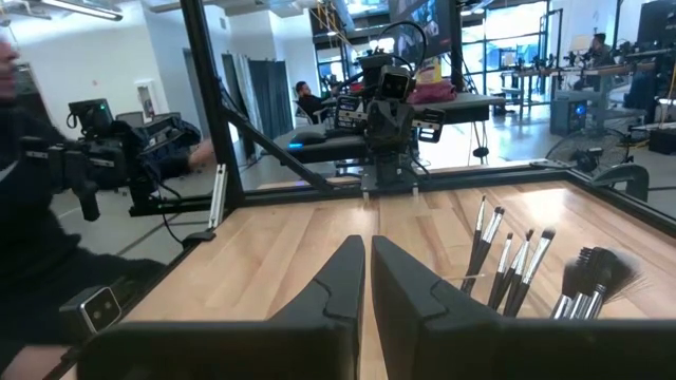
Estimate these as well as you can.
Left/right offset of the thin brush at x=520, y=267 with respect to the end effector? Round it.

Right: 14 cm.

How far across, left or right, is the dark-handled brush at x=477, y=260 from the jaws? Round it.

Right: 13 cm.

how far in front of the tool tip is the dark-handled brush at x=477, y=260, along the approach
Round it.

Approx. 19 cm.

For the thin brush at x=520, y=267, give the up-or-down offset from the gripper's boresight in the wrist image. Round it.

Down: 10 cm.

wrist view, how much up or down to line the jaws with the dark-handled brush at x=477, y=260? Round it.

Down: 12 cm.

